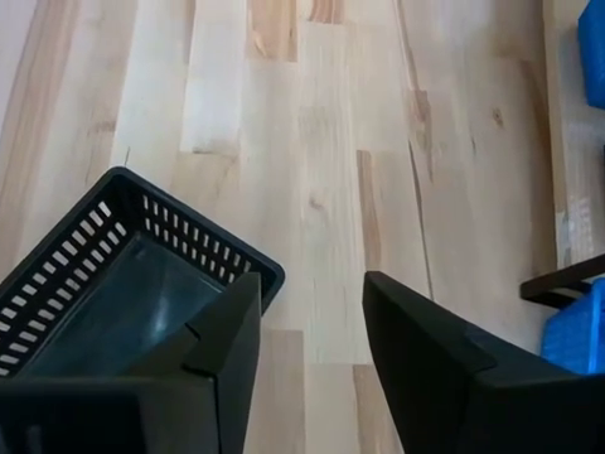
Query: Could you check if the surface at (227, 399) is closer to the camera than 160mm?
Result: Yes.
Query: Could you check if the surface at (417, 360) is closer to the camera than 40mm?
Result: No.
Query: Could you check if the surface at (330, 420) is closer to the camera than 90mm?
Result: No.
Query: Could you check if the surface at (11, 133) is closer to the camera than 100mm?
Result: No.
